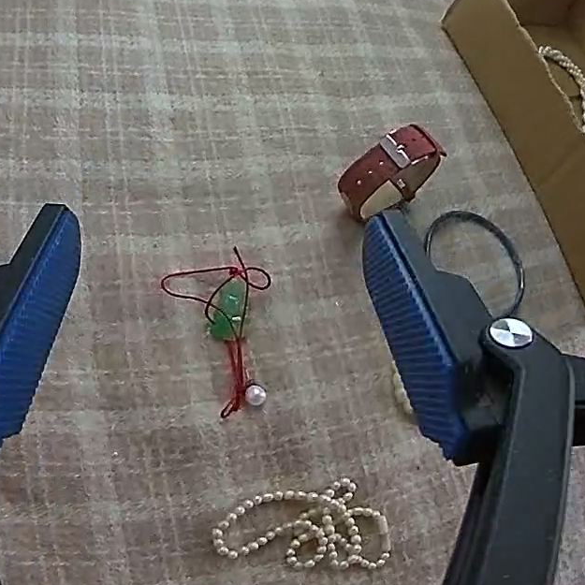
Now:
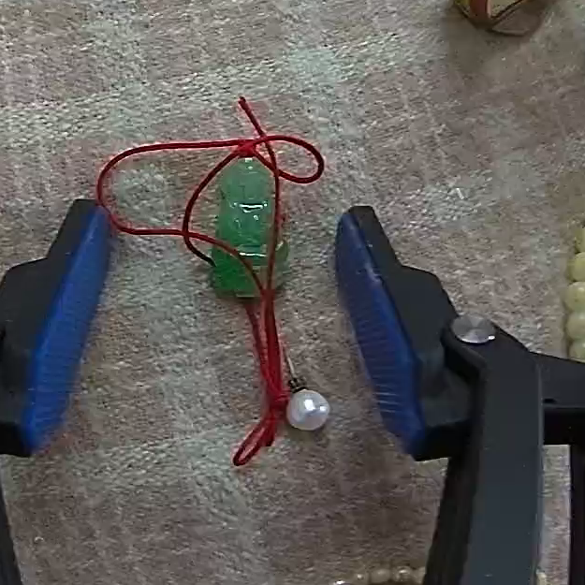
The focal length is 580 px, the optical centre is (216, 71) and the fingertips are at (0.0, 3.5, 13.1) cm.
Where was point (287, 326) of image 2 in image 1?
[247, 356]
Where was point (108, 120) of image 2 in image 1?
[167, 248]
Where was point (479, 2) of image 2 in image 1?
[357, 211]
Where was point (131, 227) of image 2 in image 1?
[177, 301]
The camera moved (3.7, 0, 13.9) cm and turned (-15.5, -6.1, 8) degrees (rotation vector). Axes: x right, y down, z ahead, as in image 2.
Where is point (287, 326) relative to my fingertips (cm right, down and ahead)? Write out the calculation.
Match in image 1: (247, 356)
Lens distortion: too large to triangulate
Estimated depth ≈ 11.3 cm
Right of the camera ≈ 1.5 cm
Down from the camera ≈ 5.4 cm
Offset = (right, down, depth) - fingertips = (1.5, 5.4, 11.3) - (0.0, 3.5, 13.1) = (1.5, 1.9, -1.8) cm
Between the fingers? maybe
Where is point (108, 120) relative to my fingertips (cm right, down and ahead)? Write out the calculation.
Match in image 1: (167, 248)
Lens distortion: small
Corrected for the turn = (167, 248) rotated by (15.5, 6.1, -8) degrees = (243, 87)
Disparity in x = 243 - 108 = 135 px
Pixels from centre = 243 - 216 = 27 px
Depth = (focal length · move right - pixels from centre · move ahead) / disparity = (580 · 3.7 - 27 · 13.9) / 135 = (2146 - 375.3) / 135 = 1770.7 / 135 = 13.1 cm
Right of the camera = (x - centre x) · depth / focal length = (108 - 216) · 13.1 / 580 = -2.4 cm
Down from the camera = (y - centre y) · depth / focal length = (120 - 71) · 13.1 / 580 = 1.1 cm
Offset = (right, down, depth) - fingertips = (-2.4, 1.1, 13.1) - (0.0, 3.5, 13.1) = (-2.4, -2.4, 0.0) cm
Between the fingers? no
